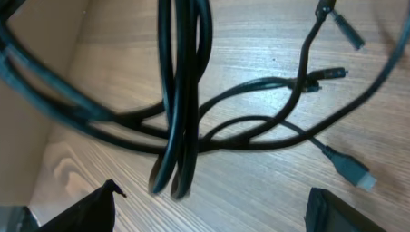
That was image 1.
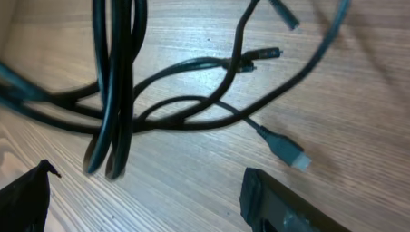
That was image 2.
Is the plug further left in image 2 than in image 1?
yes
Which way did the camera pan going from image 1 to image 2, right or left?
right
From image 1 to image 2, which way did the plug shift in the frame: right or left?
left
